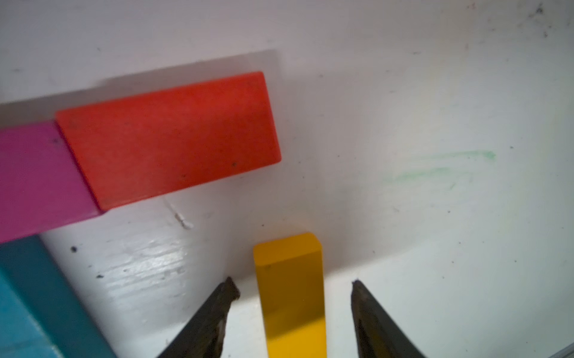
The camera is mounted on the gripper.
the amber block at (290, 294) fingertip range (cm): 1.5
